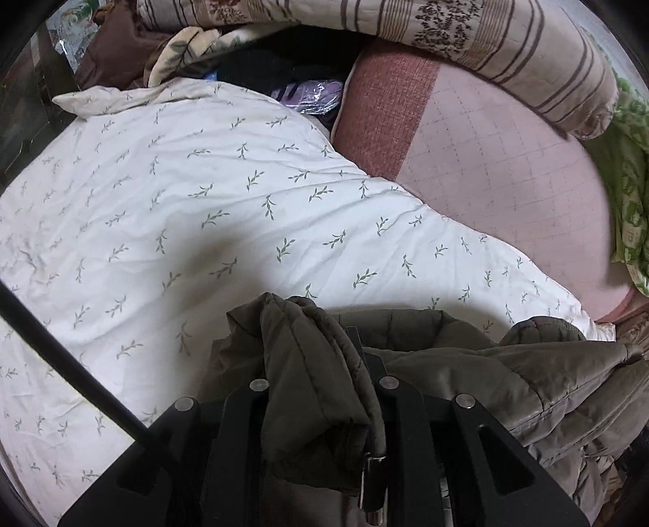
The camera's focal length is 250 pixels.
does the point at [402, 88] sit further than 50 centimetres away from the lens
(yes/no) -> No.
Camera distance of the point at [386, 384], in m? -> The range from the camera to the point at [386, 384] is 0.083 metres.
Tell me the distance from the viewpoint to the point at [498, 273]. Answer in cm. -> Measured from the camera, the point at [498, 273] is 27.3 centimetres away.
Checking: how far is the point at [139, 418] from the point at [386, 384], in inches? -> The vector from the point at [139, 418] to the point at [386, 384] has a length of 7.2 inches.
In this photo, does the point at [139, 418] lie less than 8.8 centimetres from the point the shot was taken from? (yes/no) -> No.
